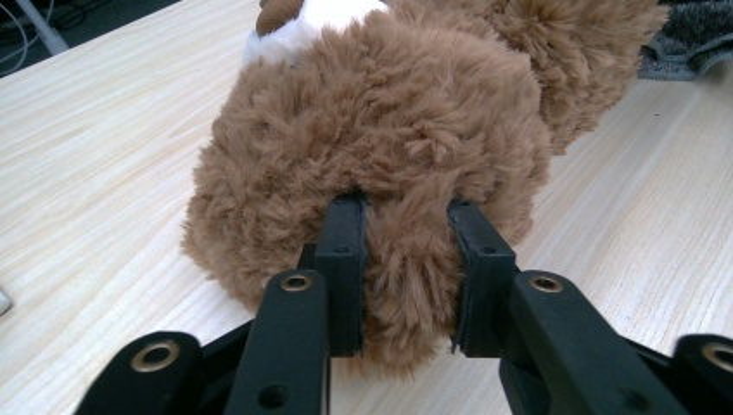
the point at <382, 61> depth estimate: 10.2 cm.
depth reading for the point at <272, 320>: 6.2 cm.
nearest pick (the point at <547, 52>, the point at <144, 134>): The point at <547, 52>.
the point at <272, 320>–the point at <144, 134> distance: 24.6 cm.
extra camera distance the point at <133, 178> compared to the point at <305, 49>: 12.1 cm.
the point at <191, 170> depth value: 23.2 cm.
